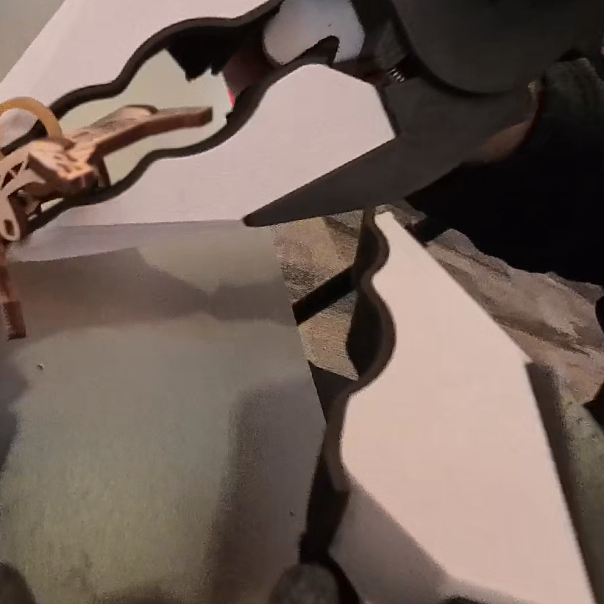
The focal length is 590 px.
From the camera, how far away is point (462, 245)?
9.745 ft

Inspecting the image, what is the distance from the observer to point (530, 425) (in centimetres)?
8.7

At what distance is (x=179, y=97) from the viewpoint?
31.3 centimetres

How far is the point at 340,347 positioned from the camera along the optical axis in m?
1.706

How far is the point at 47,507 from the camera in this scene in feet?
0.487

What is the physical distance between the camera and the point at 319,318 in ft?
5.588

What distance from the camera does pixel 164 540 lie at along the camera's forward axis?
17.3 cm

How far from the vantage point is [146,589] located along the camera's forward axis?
16.1 centimetres

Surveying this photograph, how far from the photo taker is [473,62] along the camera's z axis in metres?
0.142
